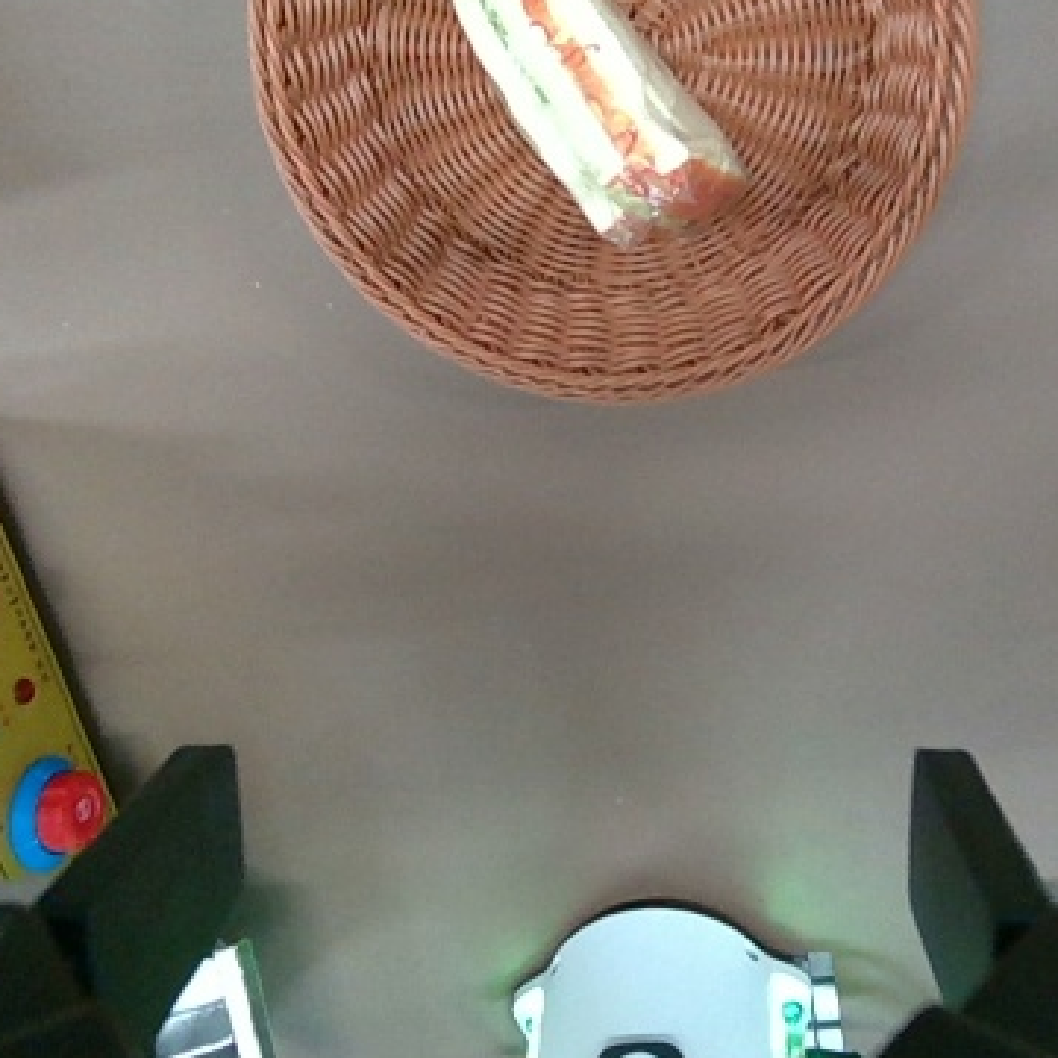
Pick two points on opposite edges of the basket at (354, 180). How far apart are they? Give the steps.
Physical size ≈ 29.3 cm
Opposite edges: (251, 41), (974, 41)
Apparent size = 974 − 251 = 723 px
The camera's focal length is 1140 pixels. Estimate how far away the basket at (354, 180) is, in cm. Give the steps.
Depth = focal length × physical size / apparent size = 1140 × 29.3 / 723 = 46.2 cm
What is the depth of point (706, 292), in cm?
52.9
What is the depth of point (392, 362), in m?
0.57
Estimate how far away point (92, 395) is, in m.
0.59
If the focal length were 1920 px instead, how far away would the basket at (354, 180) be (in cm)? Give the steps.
Depth = focal length × physical size / apparent size = 1920 × 29.3 / 723 = 77.8 cm
